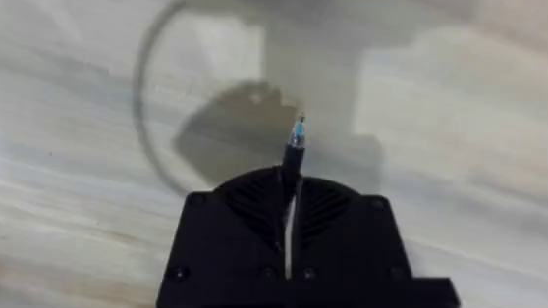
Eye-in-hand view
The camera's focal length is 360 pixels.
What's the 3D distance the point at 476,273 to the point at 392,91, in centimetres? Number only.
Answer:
17.3
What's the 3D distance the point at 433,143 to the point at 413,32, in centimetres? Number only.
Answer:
7.5
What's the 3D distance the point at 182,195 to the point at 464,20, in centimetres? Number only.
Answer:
20.9
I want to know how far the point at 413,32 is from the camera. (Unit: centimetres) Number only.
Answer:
20.8
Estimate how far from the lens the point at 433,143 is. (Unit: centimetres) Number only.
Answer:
23.8
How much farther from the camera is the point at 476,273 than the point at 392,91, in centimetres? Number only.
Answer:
6.2
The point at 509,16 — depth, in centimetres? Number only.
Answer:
20.5
